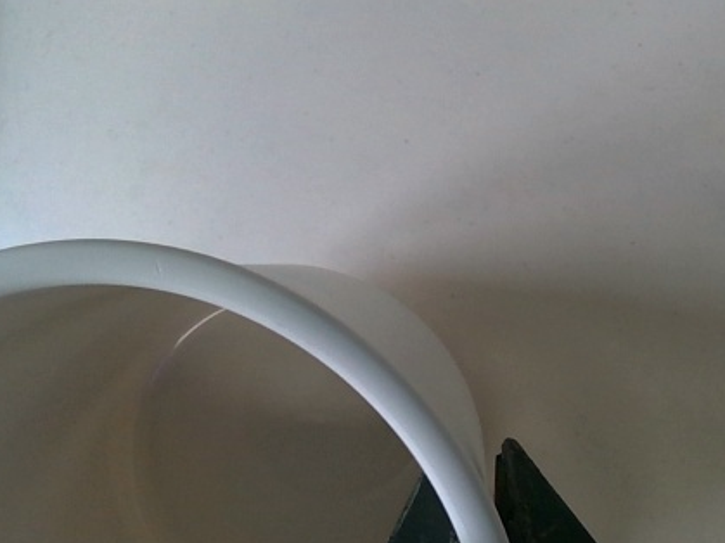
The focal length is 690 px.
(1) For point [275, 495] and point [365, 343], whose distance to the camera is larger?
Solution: I'd go with point [275, 495].
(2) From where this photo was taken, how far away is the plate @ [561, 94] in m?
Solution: Roughly 0.157 metres from the viewpoint.
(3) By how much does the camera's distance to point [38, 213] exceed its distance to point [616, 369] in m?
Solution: Point [38, 213] is 0.057 metres farther back.
